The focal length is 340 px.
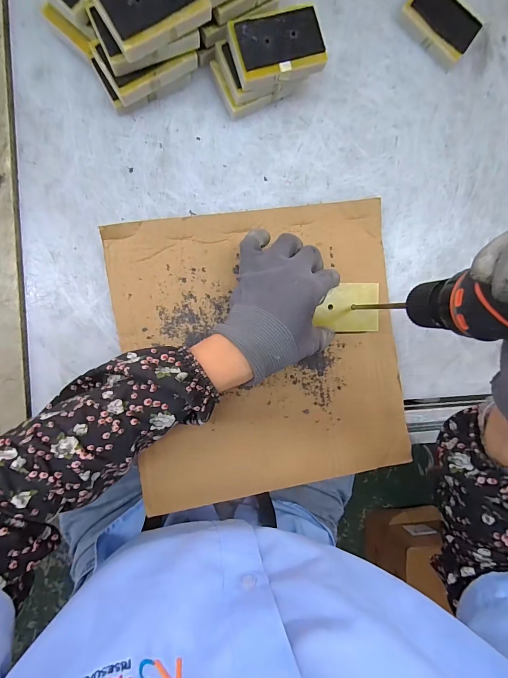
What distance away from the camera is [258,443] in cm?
35.6

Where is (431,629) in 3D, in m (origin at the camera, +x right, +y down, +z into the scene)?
(0.113, 0.185, 0.213)

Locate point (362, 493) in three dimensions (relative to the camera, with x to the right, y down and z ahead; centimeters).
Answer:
(38.6, 55.2, 119.6)

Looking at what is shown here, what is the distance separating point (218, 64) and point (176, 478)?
0.404 metres

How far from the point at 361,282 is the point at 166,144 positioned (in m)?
0.247

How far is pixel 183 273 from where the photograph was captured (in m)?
0.344

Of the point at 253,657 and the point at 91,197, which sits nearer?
the point at 253,657

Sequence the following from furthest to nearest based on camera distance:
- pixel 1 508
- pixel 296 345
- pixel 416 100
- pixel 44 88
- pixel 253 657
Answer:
pixel 416 100, pixel 44 88, pixel 296 345, pixel 1 508, pixel 253 657

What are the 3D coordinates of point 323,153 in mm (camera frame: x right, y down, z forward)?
(74, -197, 364)

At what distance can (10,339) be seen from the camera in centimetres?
32.2

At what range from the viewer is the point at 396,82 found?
37.5 cm

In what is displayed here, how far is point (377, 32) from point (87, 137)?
0.325 meters

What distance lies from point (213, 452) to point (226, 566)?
126 mm

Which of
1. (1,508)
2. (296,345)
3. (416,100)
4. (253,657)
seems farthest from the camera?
(416,100)

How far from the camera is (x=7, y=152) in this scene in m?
0.320

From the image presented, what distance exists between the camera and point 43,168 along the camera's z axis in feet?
1.071

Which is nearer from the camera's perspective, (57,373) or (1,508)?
(1,508)

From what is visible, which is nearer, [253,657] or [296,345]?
[253,657]

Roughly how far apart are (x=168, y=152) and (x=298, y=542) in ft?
1.239

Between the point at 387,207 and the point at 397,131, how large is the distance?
0.082 metres

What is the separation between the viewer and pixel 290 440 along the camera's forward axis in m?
0.361

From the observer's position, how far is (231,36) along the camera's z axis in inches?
11.86

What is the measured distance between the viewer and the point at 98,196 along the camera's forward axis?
334mm
